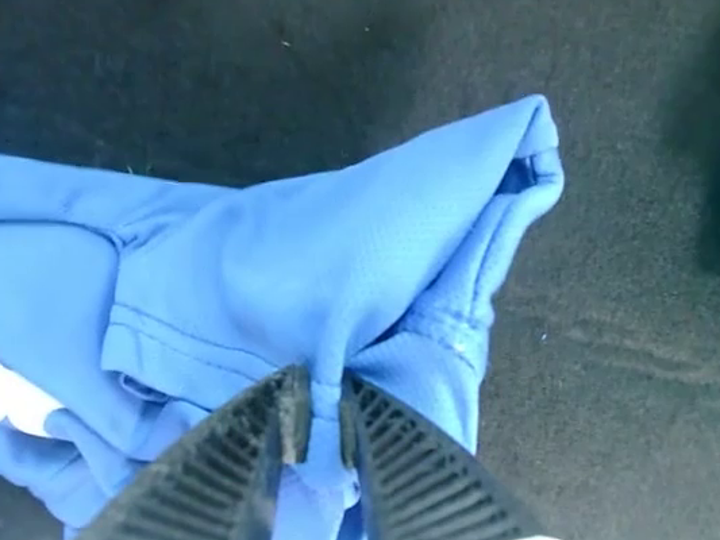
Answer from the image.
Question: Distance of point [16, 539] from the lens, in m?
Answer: Approximately 0.196 m

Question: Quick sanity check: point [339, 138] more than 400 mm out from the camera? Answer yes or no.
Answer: No

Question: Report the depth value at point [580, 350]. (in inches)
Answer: Approximately 8.1 in

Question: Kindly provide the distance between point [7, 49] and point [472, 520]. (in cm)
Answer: Approximately 19.3 cm

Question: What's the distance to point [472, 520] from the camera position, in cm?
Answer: Approximately 8.5 cm

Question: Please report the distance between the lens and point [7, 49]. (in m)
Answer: Approximately 0.191 m

